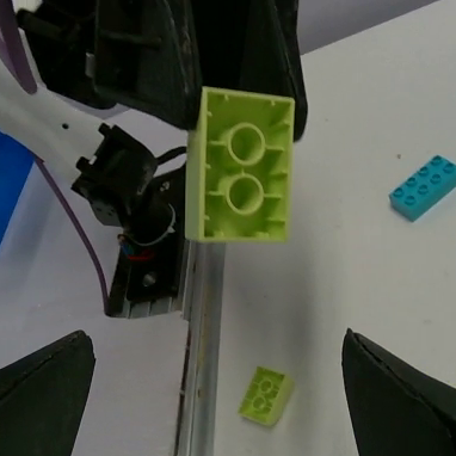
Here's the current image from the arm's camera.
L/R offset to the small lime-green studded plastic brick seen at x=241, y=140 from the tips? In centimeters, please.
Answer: right: 0.7 centimeters
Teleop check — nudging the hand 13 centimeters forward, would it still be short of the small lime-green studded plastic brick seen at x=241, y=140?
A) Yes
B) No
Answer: B) No
